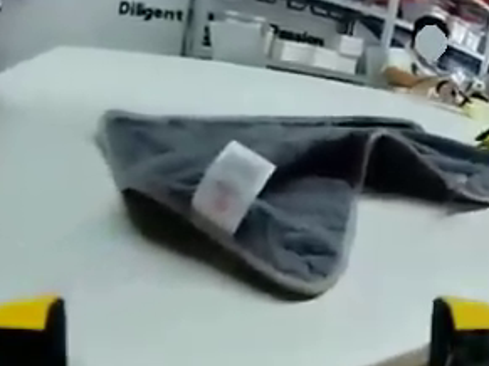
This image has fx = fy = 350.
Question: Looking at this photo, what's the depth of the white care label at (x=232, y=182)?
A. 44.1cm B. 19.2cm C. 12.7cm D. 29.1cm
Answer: B

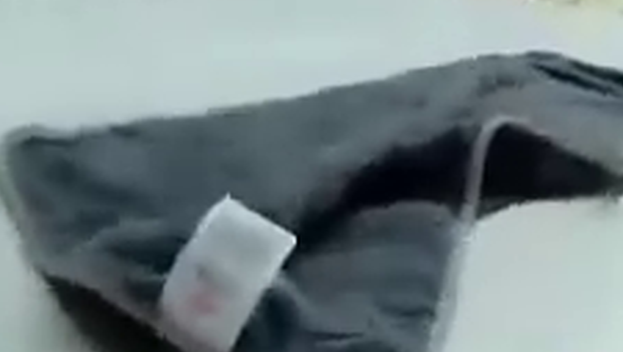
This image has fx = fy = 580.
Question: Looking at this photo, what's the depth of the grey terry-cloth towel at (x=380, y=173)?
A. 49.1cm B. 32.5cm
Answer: B

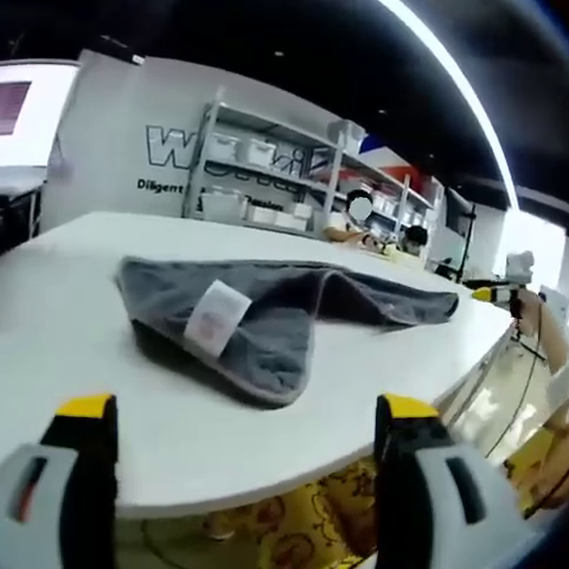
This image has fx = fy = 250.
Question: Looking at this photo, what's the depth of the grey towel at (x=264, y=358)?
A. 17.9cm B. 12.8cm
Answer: A

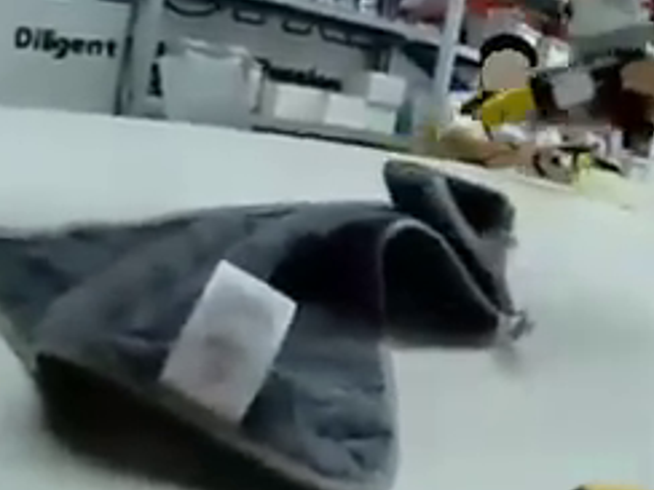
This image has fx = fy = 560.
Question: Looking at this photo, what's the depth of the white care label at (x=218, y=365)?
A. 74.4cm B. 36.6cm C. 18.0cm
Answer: C

